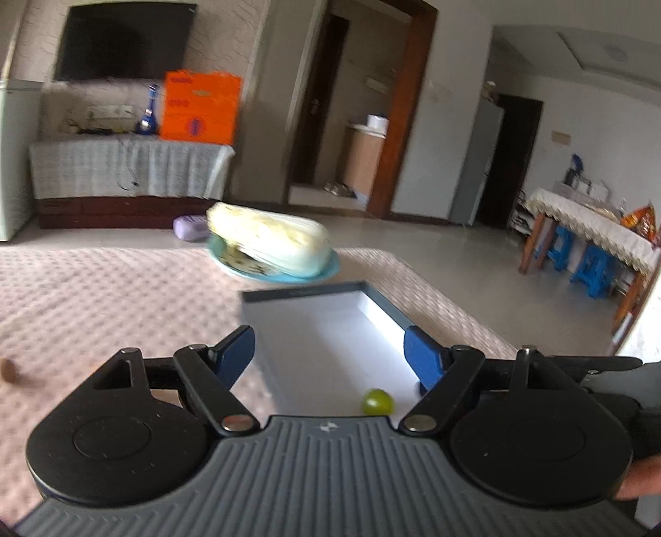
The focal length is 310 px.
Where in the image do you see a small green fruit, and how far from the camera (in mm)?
(377, 402), 240 mm

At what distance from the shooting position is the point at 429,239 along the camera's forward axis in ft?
8.686

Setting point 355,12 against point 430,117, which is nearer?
point 430,117

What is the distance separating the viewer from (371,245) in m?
2.194

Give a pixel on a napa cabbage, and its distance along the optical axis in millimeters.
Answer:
(269, 238), 427 millimeters

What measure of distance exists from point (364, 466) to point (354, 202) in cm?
317.8

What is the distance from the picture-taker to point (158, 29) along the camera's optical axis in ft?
4.128

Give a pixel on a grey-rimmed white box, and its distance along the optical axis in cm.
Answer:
(331, 331), 35.8 cm

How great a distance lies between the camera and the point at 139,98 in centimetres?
147.4

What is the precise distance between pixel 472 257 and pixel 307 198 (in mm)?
1604

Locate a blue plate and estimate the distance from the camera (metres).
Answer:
(331,269), 0.456 metres

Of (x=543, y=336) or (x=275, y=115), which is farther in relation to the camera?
(x=275, y=115)

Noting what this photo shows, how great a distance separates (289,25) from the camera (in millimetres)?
1640

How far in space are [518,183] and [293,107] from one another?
130.60 inches

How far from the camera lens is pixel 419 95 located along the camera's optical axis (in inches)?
90.32

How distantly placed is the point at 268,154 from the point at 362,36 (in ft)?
7.267

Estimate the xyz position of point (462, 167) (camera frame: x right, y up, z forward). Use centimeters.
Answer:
(137.5, 95.1, 291.2)

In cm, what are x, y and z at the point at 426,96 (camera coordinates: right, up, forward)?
(83.4, 142.1, 233.1)

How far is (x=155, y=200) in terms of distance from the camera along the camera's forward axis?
1.463 meters

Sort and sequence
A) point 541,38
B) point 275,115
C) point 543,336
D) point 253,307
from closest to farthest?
1. point 253,307
2. point 543,336
3. point 275,115
4. point 541,38

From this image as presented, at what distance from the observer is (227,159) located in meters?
1.532
